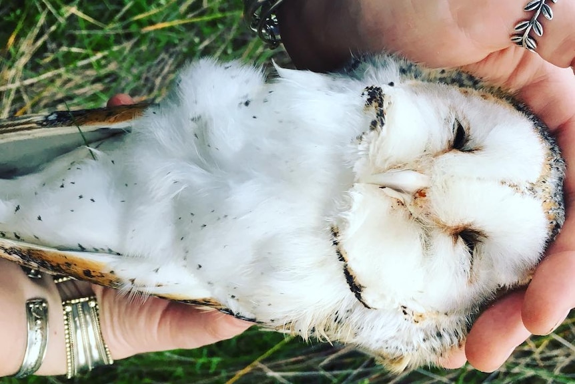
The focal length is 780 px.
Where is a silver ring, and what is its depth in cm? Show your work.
Pixel: (35, 336)
Opposite edges: (29, 375), (40, 298)
Apparent size = √((40 − 29)² + (375 − 298)²) = 78 px
Real size ≈ 2.2 cm
Depth = focal length × real size / apparent size = 780 × 2.2 / 78 = 22.0 cm
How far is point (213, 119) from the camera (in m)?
0.181
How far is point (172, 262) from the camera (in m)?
0.183
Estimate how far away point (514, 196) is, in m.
0.170
